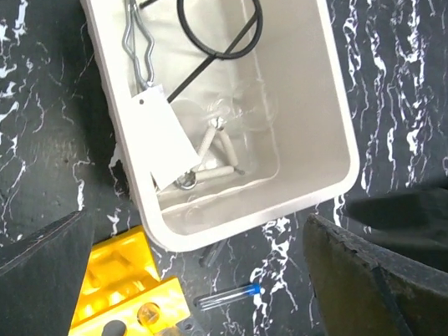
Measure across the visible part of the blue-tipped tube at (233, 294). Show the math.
Physical size ~ 8.5 cm
Endpoints: (195, 305), (260, 287)
Size in pixels = sqrt((260 - 195)**2 + (305 - 287)**2) = 67 px
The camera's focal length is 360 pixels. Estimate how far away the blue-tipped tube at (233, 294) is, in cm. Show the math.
Depth = focal length * physical size / size in pixels = 360 * 8.5 / 67 = 45.7 cm
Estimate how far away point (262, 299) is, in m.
0.467
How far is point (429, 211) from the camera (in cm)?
23.9
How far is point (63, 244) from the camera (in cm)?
11.8
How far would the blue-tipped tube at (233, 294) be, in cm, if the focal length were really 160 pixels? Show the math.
Depth = focal length * physical size / size in pixels = 160 * 8.5 / 67 = 20.3 cm
